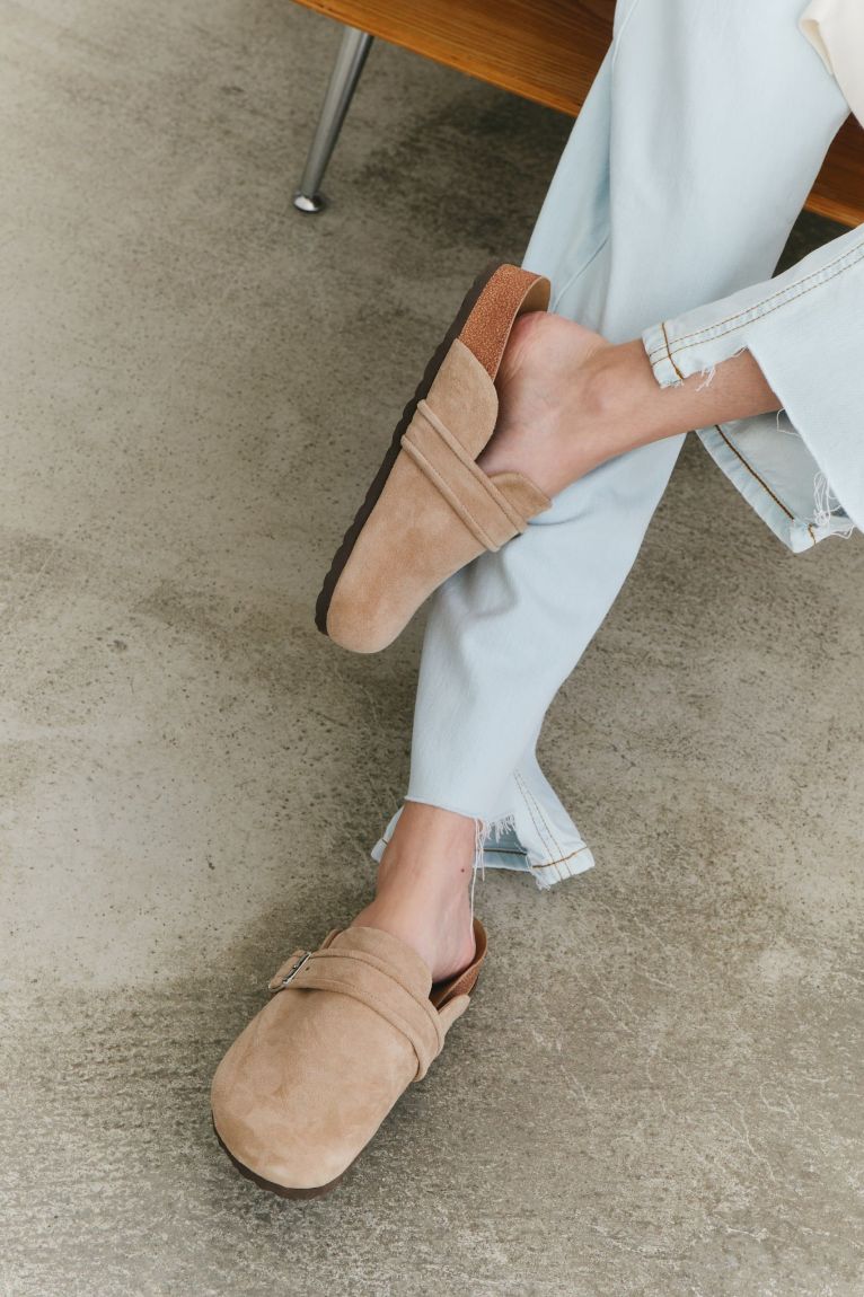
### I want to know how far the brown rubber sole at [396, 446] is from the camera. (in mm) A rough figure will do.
1129 mm

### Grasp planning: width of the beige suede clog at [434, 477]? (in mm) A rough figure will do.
96 mm

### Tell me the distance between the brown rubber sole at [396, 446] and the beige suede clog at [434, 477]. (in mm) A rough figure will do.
43 mm

